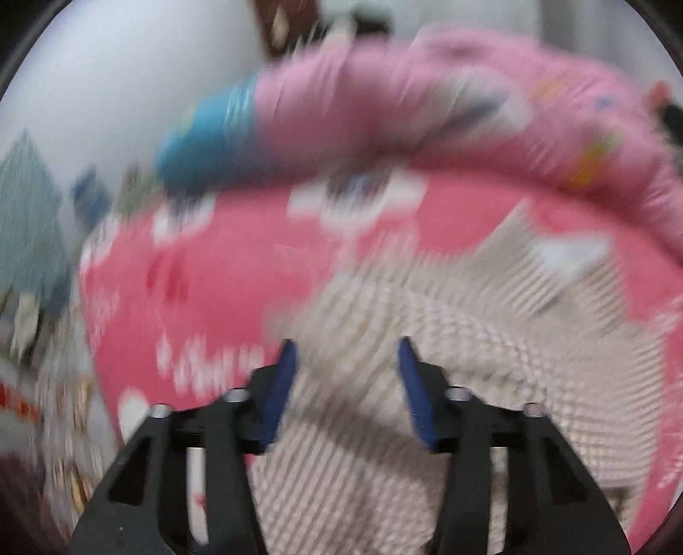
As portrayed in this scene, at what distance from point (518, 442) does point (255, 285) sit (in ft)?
1.067

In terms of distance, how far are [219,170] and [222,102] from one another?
172 mm

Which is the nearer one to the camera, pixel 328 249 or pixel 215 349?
pixel 215 349

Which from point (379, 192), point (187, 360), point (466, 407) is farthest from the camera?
point (379, 192)

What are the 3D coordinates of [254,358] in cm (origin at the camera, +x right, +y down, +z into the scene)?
(-10.2, 8.3, 26.4)

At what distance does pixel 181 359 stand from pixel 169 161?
0.559 meters

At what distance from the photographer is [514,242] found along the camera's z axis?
0.300m

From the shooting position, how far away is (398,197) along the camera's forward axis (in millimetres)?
422

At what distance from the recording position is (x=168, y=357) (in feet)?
0.900

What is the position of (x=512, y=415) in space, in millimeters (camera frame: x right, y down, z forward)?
(58, 47, 72)

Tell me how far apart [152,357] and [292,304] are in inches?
8.51

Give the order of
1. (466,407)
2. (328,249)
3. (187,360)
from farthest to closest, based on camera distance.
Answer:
(328,249), (187,360), (466,407)

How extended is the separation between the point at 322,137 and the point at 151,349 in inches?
19.21

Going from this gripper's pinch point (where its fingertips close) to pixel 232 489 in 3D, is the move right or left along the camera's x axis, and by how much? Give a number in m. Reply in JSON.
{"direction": "left", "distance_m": 0.031}

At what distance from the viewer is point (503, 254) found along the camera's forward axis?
29.4 cm

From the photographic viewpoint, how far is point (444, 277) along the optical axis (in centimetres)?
28.7

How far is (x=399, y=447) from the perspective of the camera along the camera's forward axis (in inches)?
6.64

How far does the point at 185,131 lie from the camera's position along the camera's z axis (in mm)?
462

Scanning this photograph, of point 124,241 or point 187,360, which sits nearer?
point 187,360

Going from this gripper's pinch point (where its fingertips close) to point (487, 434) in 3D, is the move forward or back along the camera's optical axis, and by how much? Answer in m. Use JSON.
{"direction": "back", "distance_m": 0.069}

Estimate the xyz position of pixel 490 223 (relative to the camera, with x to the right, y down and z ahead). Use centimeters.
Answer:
(21.5, -8.8, 35.6)

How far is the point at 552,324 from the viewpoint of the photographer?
0.227 m

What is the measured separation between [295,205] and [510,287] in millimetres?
367

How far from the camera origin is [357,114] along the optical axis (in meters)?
0.435

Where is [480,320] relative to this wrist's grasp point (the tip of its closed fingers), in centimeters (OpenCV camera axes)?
(12.8, 0.2, 10.8)

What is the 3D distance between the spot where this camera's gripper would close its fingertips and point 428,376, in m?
0.045

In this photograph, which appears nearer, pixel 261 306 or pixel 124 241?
pixel 261 306
